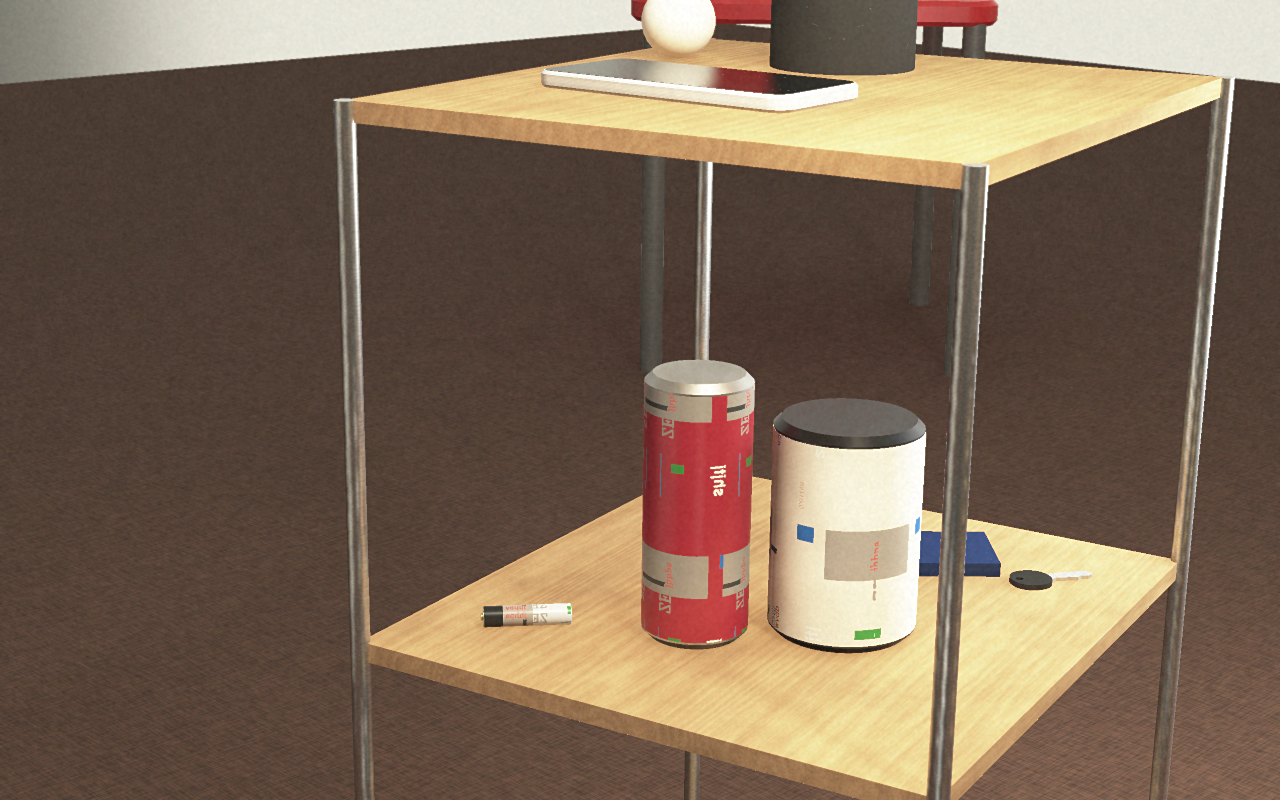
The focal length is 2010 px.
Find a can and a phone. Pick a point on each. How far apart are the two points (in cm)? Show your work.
Can: pixel (697, 502), depth ≈ 95.5 cm
Phone: pixel (701, 85), depth ≈ 91.1 cm
Offset across the image ≈ 19.1 cm
Depth offset = 95.5 − 91.1 = 4.4 cm
Straight-line distance = √(offset across the image² + depth offset²) = √(19.1² + 4.4²) = 19.6 cm
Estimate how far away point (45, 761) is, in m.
1.462
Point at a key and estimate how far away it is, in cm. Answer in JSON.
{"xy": [1043, 579], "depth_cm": 106.8}
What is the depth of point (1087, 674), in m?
1.633
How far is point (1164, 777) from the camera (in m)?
1.138
